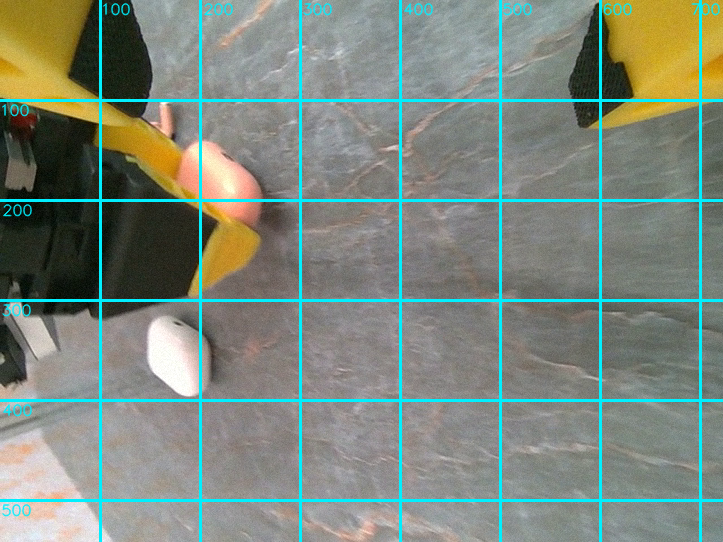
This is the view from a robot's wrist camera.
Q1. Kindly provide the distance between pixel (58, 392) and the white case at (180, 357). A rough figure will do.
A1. ~0.42 metres.

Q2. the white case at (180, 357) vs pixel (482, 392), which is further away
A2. The white case at (180, 357).

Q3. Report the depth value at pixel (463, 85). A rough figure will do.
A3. ~0.15 metres.

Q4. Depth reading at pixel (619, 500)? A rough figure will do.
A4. ~0.14 metres.

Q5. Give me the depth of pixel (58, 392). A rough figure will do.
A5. ~0.58 metres.

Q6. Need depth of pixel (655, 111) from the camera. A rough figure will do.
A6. ~0.08 metres.

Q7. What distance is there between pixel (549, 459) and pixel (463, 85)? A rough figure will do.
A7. ~0.13 metres.

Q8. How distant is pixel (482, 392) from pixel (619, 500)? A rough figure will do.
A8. ~0.05 metres.

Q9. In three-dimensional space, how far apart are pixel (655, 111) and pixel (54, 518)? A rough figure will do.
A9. ~0.73 metres.

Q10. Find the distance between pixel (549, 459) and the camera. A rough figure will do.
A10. ~0.15 metres.

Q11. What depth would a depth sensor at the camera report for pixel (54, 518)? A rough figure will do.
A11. ~0.55 metres.

